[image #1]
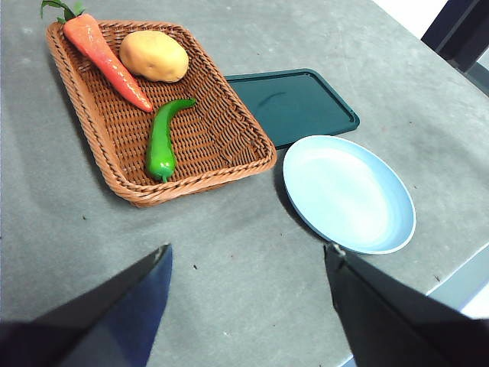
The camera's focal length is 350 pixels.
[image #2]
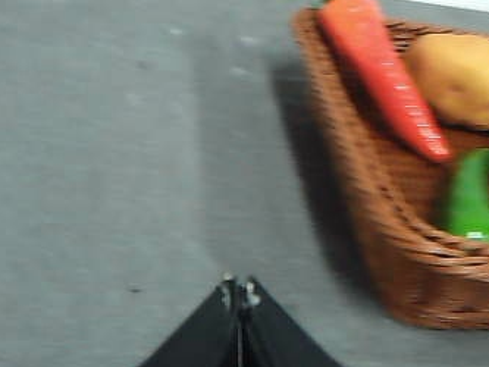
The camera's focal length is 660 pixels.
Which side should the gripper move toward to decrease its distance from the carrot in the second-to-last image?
Left
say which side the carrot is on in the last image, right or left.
Right
